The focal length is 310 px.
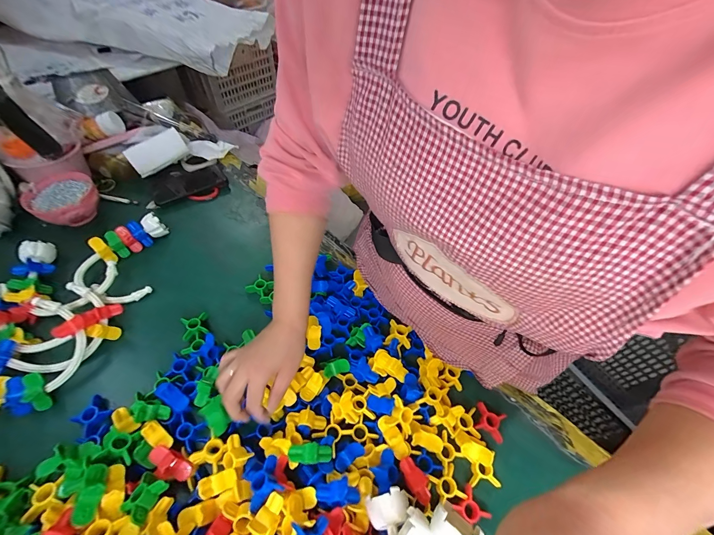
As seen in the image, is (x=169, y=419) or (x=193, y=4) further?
(x=193, y=4)

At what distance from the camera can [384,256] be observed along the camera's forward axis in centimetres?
39.8

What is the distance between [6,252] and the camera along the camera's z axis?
1.991 ft

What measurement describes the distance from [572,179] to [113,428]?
55.3 centimetres

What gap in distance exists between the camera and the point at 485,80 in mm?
175

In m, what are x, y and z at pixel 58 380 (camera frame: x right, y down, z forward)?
(-0.426, 0.162, 0.441)

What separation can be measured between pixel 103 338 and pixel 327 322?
0.352 m

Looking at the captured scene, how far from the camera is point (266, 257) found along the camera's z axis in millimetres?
686

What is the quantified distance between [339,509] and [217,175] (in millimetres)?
729

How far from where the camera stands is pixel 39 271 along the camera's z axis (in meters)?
0.533

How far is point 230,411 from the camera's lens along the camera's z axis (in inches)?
14.19

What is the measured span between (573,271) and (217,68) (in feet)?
3.809

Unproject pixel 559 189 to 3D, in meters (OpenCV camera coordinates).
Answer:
(0.105, -0.041, 0.160)

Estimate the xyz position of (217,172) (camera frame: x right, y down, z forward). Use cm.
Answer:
(-34.7, -23.6, 77.0)

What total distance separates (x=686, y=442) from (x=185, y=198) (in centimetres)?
82.9

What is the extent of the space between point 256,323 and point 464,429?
1.272ft

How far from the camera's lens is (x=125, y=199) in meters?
0.684

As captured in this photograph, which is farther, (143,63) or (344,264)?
(143,63)

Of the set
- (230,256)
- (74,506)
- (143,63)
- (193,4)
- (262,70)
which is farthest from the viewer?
(262,70)

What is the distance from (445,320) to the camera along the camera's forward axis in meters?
0.392

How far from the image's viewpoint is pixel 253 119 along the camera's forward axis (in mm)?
1734

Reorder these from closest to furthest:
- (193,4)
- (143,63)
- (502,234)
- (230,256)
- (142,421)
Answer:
(502,234)
(142,421)
(230,256)
(143,63)
(193,4)
